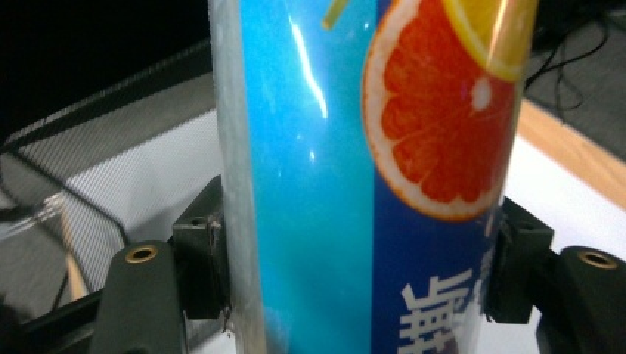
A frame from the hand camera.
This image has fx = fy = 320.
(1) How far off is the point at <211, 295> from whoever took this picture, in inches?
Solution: 3.0 in
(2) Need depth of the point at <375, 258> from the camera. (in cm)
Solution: 5.5 cm
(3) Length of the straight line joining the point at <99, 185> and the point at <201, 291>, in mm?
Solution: 407 mm
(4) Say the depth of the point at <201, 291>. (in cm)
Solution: 7.6 cm
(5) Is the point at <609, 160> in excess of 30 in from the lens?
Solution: No
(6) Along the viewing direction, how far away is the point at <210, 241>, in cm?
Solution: 7.2 cm
